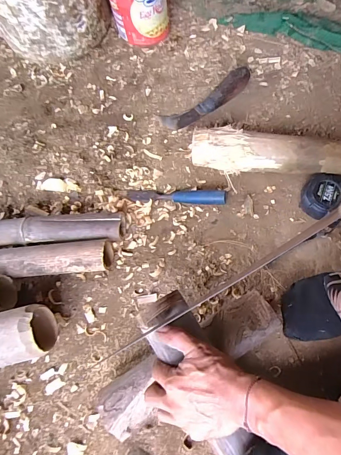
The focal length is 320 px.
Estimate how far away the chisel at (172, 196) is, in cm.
59.9
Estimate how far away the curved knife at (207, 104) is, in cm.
68.0
